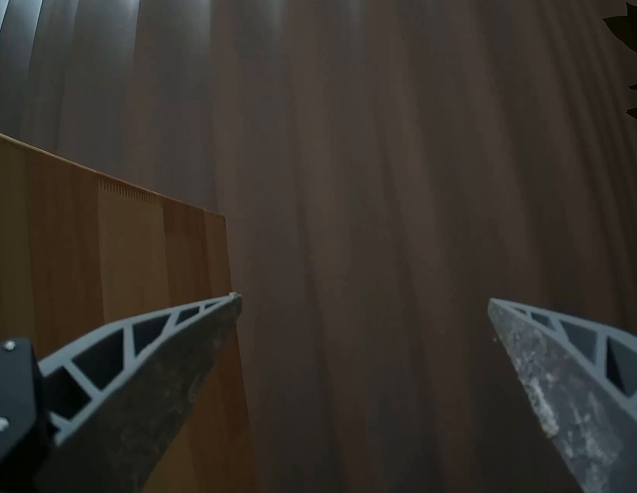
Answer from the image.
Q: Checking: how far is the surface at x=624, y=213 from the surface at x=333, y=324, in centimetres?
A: Close to 74.9 cm.
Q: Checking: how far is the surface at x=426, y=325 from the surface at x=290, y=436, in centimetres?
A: Close to 38.9 cm.
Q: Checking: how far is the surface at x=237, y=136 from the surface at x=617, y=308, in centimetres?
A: Close to 100.0 cm.
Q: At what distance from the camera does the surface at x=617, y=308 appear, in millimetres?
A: It's roughly 743 mm from the lens.
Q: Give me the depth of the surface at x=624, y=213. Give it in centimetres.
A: Approximately 77.4 cm.
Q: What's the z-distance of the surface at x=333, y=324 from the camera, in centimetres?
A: Its depth is about 84.7 cm.
